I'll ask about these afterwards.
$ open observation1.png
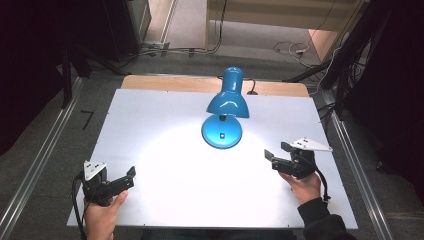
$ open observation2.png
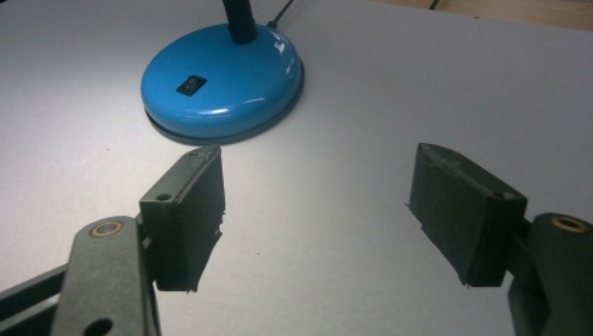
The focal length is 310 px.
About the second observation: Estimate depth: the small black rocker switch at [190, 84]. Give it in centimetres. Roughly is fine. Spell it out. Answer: twenty-four centimetres
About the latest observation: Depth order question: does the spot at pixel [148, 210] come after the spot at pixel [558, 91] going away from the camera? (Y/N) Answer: N
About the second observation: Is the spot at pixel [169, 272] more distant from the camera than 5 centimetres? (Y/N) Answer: Y
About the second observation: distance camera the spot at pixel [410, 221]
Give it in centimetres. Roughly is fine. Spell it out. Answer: eighteen centimetres
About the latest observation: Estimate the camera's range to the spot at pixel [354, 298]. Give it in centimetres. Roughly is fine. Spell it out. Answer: sixteen centimetres
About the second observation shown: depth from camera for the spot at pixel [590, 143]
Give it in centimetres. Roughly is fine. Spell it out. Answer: twenty-one centimetres
